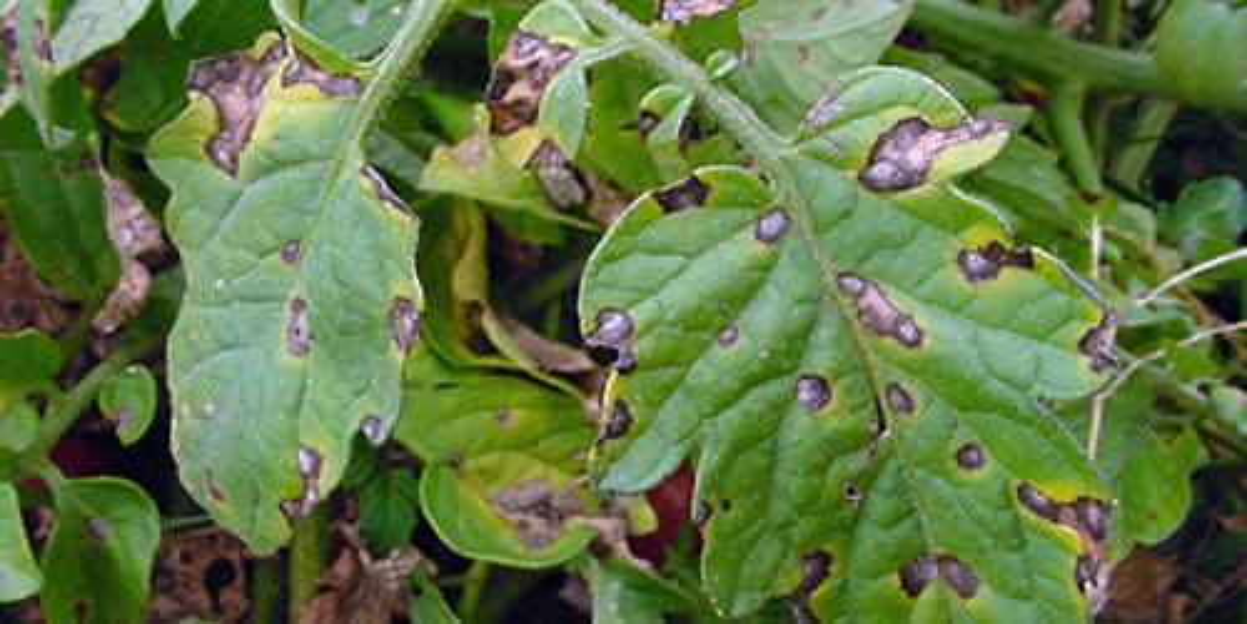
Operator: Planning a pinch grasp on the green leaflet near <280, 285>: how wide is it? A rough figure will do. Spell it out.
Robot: Three centimetres.
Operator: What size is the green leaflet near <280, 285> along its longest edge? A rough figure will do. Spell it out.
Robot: Seven centimetres.
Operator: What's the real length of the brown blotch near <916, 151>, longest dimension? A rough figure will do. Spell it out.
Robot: Two centimetres.
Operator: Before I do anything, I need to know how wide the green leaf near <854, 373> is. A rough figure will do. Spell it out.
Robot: Seven centimetres.
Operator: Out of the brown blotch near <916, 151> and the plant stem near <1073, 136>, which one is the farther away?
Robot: The plant stem.
